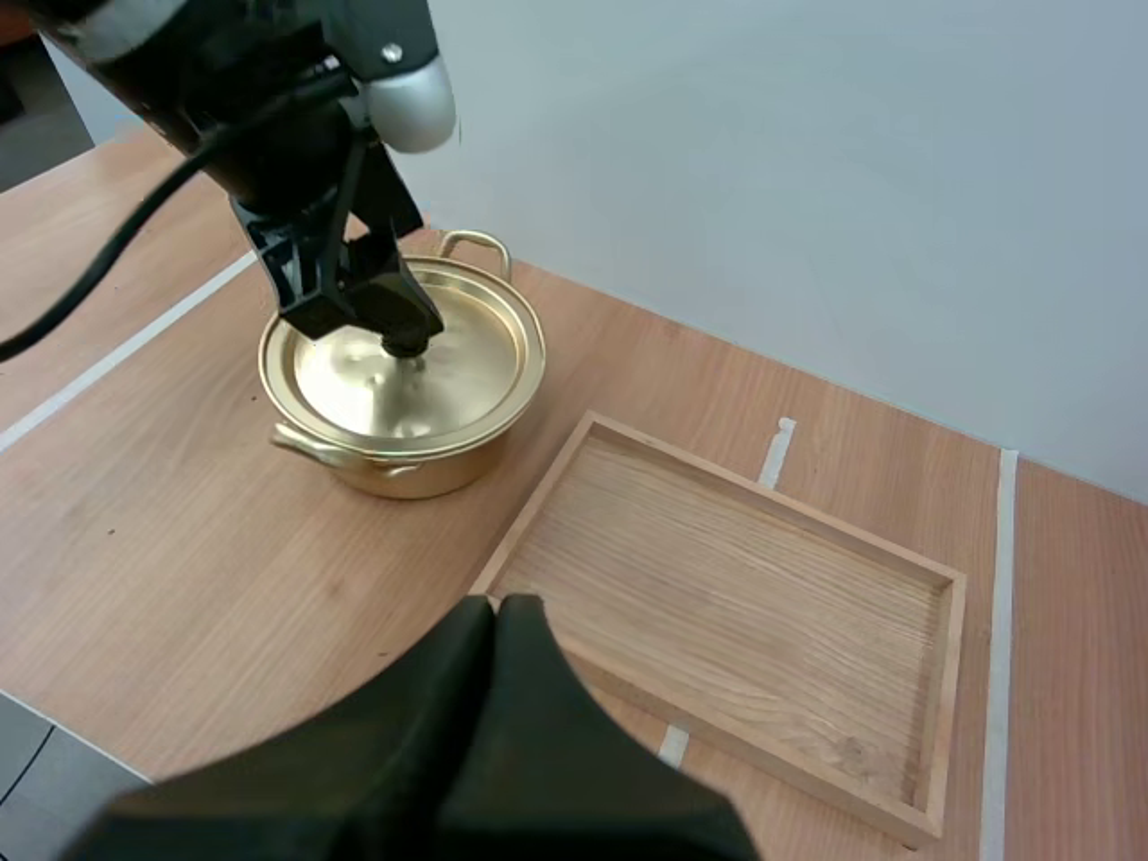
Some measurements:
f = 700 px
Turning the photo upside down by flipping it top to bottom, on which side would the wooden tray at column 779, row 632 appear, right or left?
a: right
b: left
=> a: right
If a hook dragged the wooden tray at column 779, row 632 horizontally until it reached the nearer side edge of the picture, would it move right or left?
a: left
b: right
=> b: right
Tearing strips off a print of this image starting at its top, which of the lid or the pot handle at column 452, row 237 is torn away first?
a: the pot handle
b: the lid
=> a: the pot handle
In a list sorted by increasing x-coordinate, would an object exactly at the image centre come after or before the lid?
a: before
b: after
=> b: after
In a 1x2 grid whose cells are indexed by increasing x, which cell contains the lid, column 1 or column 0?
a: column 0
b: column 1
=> a: column 0
